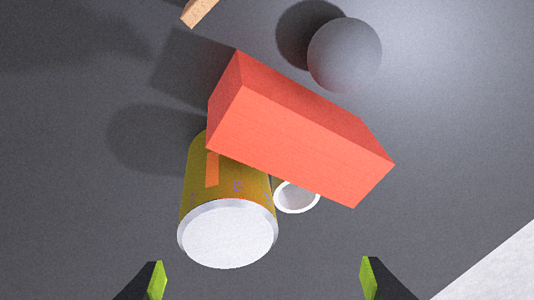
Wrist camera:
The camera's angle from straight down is 35 degrees.
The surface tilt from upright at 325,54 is 39 degrees.
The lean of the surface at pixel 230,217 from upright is 90 degrees.
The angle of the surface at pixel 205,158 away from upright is 0 degrees.
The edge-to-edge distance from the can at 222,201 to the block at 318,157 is 0.7 centimeters.
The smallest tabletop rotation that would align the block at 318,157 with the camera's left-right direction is 32 degrees.
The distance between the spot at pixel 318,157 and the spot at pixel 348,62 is 7.2 centimeters.
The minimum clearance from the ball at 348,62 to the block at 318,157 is 1.4 centimeters.
